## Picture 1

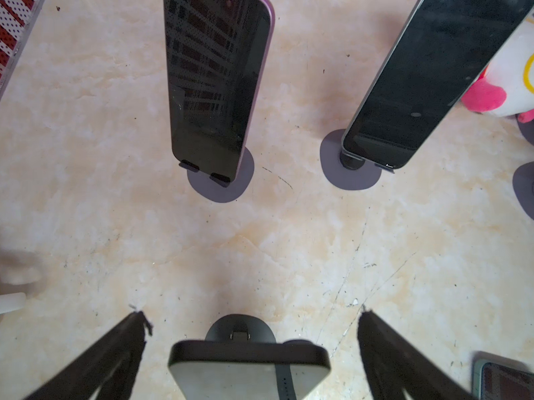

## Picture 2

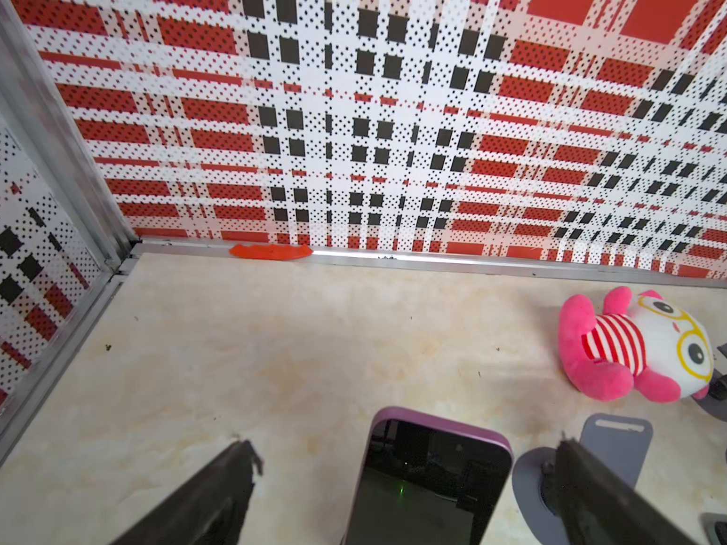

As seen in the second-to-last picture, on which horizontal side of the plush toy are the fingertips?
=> left
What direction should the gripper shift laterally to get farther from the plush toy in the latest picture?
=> left
